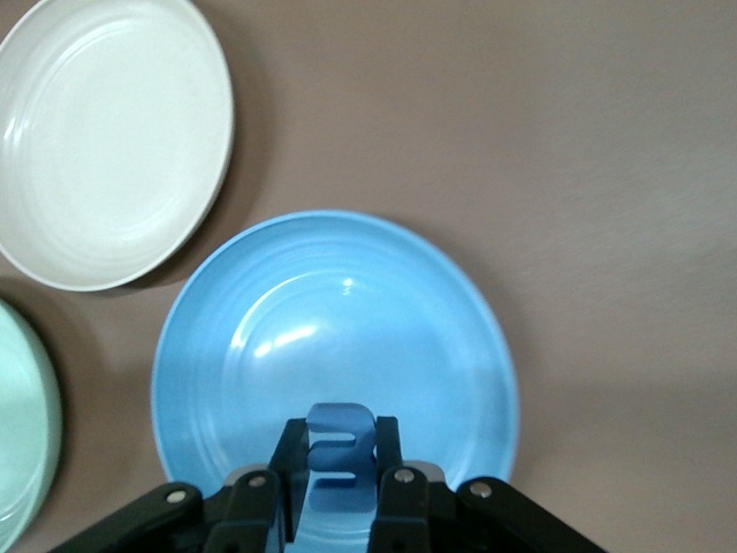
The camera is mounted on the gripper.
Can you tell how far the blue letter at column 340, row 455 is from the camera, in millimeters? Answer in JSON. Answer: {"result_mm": 146}
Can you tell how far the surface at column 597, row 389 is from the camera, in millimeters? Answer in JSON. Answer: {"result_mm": 224}
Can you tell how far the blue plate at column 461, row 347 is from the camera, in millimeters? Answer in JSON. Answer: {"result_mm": 228}
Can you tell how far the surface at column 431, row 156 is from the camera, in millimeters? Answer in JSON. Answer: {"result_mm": 251}
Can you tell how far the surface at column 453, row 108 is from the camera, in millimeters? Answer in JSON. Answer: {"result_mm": 249}
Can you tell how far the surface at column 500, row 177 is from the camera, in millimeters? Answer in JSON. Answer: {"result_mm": 241}
